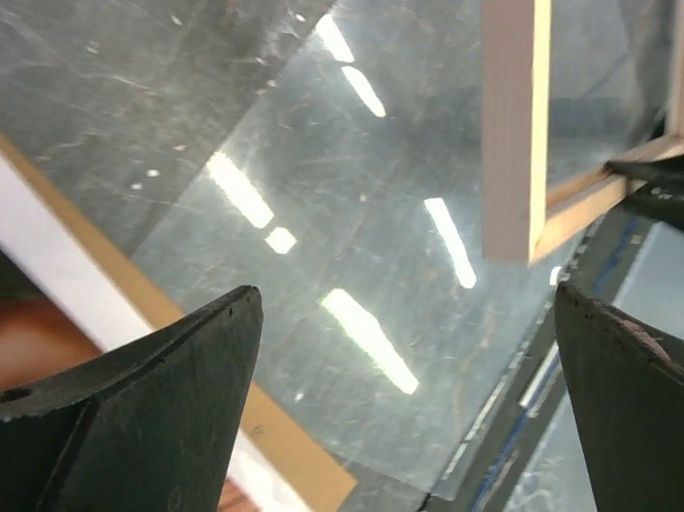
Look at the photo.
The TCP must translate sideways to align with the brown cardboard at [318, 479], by 1.9 inches left.
